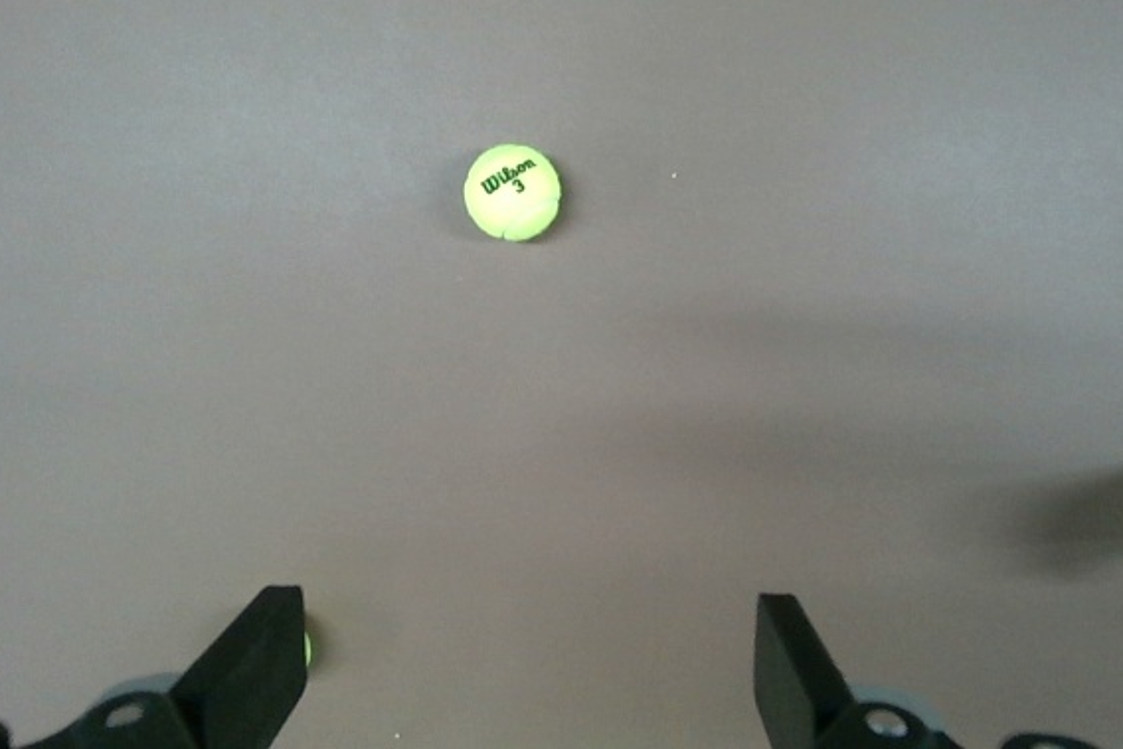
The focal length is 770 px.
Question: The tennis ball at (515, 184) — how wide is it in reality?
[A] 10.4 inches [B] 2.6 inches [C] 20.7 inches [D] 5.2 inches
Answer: B

